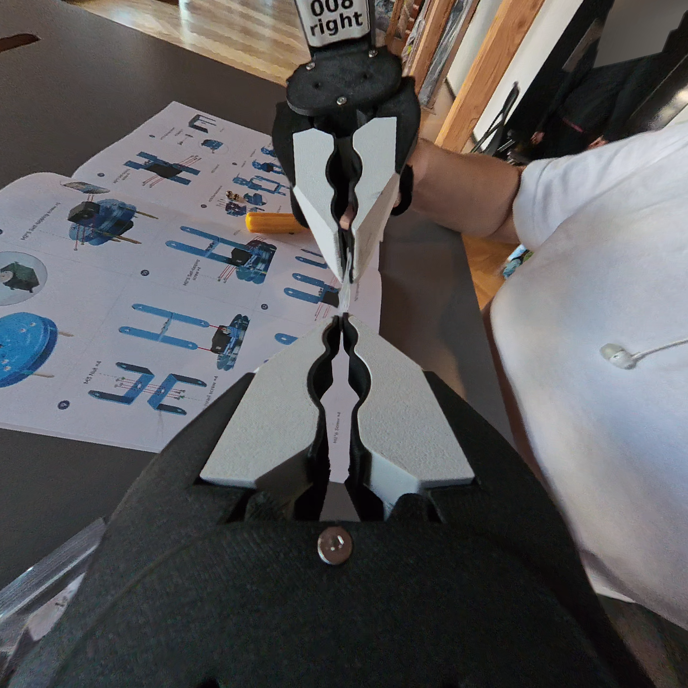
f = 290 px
<question>How far does the camera sit from point x=672, y=71?
[A] 11564 millimeters
[B] 21552 millimeters
[C] 6204 millimeters
[D] 3329 millimeters</question>
<answer>[D] 3329 millimeters</answer>
<question>In three-dimensional space, how far apart are point x=256, y=72 and point x=506, y=433?
[A] 2257 millimeters
[B] 4638 millimeters
[C] 535 millimeters
[D] 1098 millimeters</question>
<answer>[B] 4638 millimeters</answer>
<question>Which is further into the scene, point x=599, y=140 or point x=203, y=335?
[A] point x=203, y=335
[B] point x=599, y=140</question>
<answer>[B] point x=599, y=140</answer>
<question>Point x=506, y=433 is how far from the camera?
[A] 770 millimeters
[B] 430 millimeters
[C] 1379 millimeters
[D] 240 millimeters</question>
<answer>[D] 240 millimeters</answer>
